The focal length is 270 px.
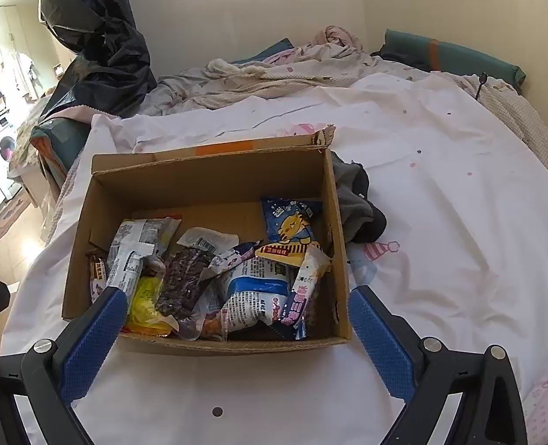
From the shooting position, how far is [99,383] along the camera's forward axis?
0.23 m

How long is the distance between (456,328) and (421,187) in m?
0.23

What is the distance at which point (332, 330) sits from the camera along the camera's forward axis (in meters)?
0.26

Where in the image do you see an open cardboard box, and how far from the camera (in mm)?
[204, 178], 300 mm

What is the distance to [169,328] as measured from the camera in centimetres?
22.3

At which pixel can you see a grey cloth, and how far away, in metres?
(359,201), 0.335 metres

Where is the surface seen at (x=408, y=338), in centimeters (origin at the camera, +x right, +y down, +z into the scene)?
(4.5, 3.7, 7.5)

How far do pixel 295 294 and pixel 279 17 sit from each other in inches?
67.15

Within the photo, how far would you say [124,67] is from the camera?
0.75 metres

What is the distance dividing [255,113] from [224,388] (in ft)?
2.35

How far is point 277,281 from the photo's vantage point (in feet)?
0.88

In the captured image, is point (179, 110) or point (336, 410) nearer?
point (336, 410)

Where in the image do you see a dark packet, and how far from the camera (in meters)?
[184, 279], 0.266 meters

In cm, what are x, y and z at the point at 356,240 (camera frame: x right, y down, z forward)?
(11.4, 2.5, 35.9)

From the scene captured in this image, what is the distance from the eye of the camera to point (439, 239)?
32.0 cm

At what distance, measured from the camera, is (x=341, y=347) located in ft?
0.84

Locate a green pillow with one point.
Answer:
(454,55)

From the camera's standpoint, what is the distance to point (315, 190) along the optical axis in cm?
33.0

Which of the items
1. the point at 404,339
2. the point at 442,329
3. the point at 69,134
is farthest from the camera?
the point at 69,134

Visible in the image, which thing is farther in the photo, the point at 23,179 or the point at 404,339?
the point at 23,179

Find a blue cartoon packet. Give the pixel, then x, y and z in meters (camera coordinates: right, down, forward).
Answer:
[289, 227], at (0.017, 0.005, 0.297)

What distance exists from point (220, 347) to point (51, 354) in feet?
0.50
